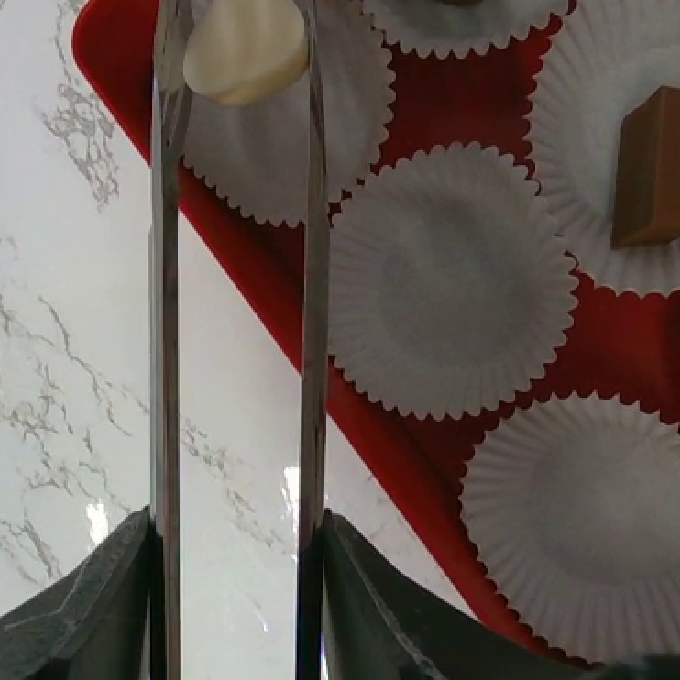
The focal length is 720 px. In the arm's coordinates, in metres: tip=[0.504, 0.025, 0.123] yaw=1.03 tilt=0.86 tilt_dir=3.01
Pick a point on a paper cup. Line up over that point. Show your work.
Paper cup: at (605, 528)
Going straight down, the gripper lands at: (372, 463)
Gap right in the image ≈ 0.073 m
Gap up in the image ≈ -0.015 m
Image right, in the arm's axes = (cos(yaw), sin(yaw)) = (cos(1.03), sin(1.03)) = (0.515, 0.857)
Image up, in the arm's axes = (-sin(yaw), cos(yaw)) = (-0.857, 0.515)
Move = gap right · image right + gap up · image up = 0.073 · (0.515, 0.857) + (-0.015) · (-0.857, 0.515) = (0.050, 0.055) m
Goal = tip + move = (0.504, 0.025) + (0.050, 0.055) = (0.554, 0.080) m
Length of the move = √(0.050² + 0.055²) = 0.074 m
Lined up before the move (within 0.02 m)? 0.074 ≥ 0.02, so no
